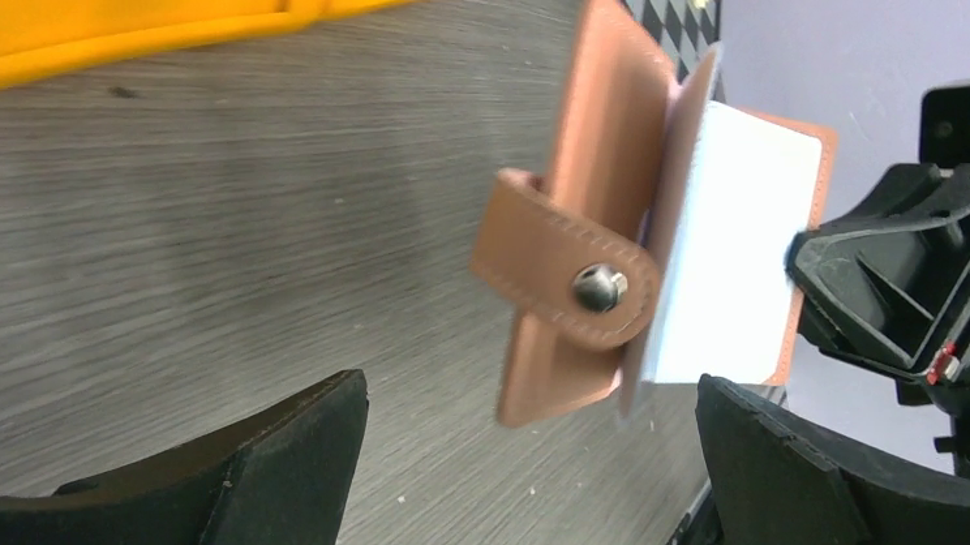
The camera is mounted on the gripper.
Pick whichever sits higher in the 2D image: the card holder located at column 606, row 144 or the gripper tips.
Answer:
the card holder located at column 606, row 144
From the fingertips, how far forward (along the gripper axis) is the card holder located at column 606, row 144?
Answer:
4.7 centimeters
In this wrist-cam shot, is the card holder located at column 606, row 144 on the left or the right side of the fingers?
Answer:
right
